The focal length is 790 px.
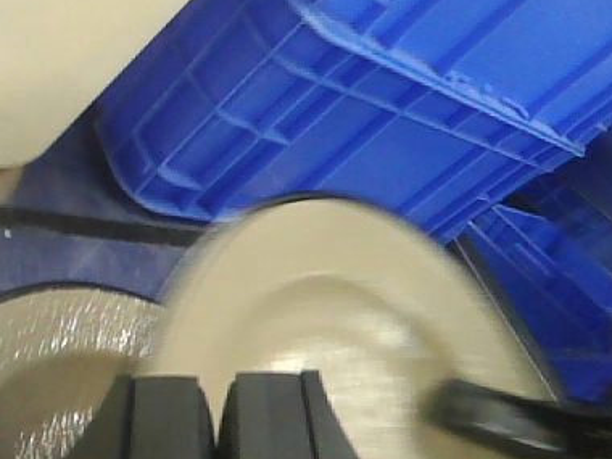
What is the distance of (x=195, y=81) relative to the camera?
0.453 m

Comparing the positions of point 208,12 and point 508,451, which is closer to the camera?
point 508,451

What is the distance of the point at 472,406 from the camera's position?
324 millimetres

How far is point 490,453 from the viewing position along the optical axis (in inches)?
13.05

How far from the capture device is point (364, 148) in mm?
557

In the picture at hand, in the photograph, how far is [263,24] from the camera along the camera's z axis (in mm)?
424

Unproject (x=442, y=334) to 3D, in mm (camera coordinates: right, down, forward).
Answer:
(55, 42, 331)

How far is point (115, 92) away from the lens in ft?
1.619

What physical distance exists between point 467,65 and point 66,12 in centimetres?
28.2

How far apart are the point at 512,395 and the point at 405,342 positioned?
0.174 ft

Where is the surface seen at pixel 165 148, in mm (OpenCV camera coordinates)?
(-83, -48, 466)

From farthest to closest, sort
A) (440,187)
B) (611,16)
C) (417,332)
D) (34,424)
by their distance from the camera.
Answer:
(440,187), (611,16), (417,332), (34,424)

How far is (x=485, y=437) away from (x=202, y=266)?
14.9cm

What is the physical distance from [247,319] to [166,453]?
0.173 m

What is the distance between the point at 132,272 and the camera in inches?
17.98

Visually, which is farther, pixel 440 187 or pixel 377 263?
pixel 440 187

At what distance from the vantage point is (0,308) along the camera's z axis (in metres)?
0.274

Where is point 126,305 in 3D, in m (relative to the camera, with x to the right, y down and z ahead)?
(-0.074, 0.032, 0.325)

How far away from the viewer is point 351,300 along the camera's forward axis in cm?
30.8

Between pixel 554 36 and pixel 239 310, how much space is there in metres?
0.366

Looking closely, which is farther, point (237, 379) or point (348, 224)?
point (348, 224)

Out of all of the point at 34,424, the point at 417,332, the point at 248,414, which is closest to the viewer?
the point at 248,414
